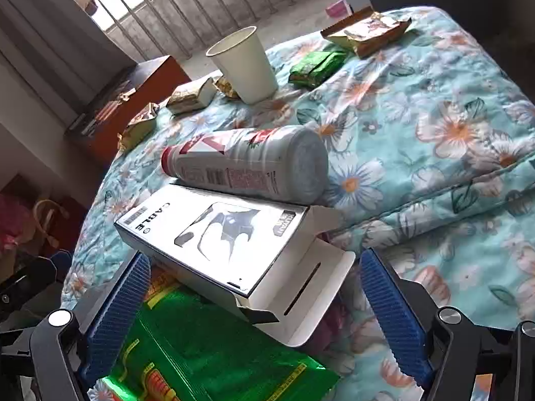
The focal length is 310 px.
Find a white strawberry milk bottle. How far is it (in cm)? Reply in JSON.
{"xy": [281, 164], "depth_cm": 22.1}
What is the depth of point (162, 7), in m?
2.00
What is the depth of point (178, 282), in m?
0.24
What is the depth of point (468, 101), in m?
0.23
